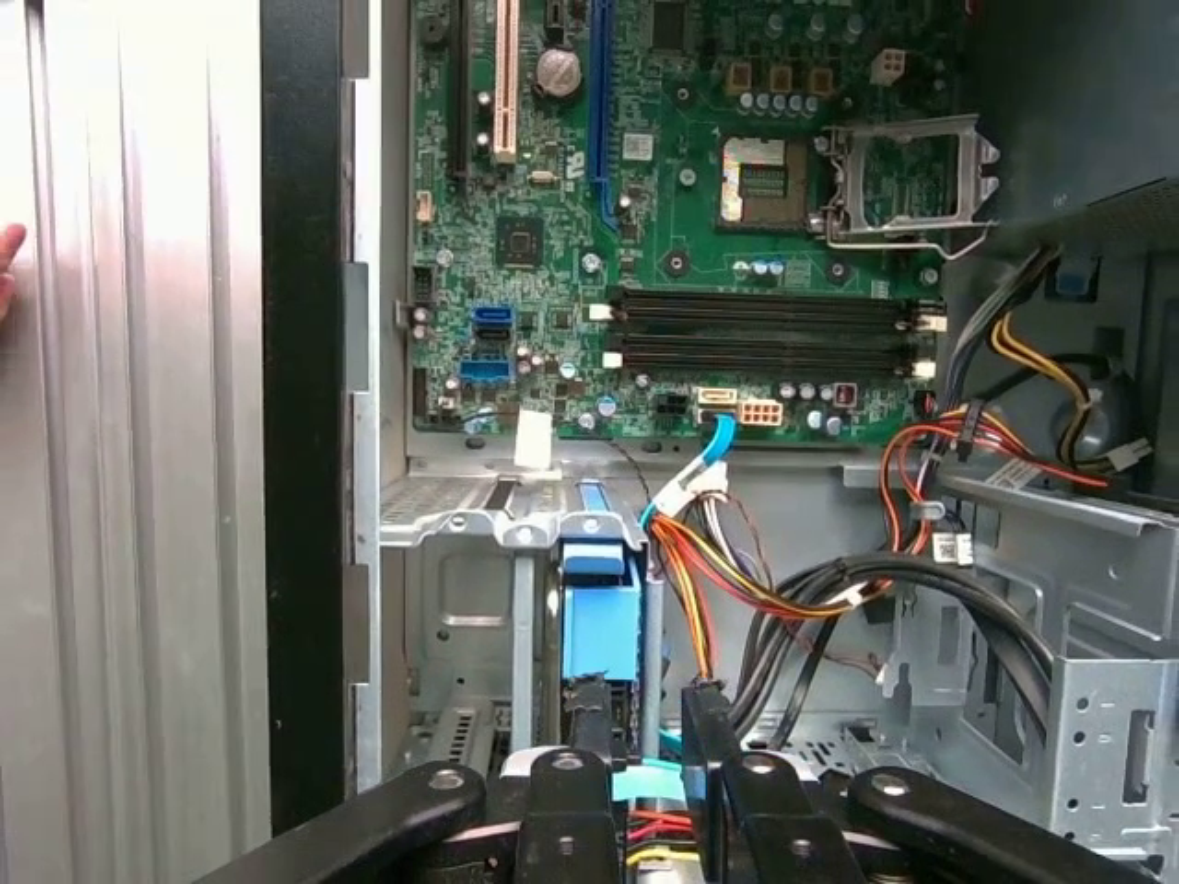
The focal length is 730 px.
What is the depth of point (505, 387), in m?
0.33
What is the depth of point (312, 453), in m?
0.18
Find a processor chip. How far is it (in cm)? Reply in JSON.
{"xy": [763, 170], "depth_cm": 33.1}
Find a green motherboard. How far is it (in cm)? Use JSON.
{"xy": [629, 275], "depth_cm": 33.3}
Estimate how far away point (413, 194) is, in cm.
32.6
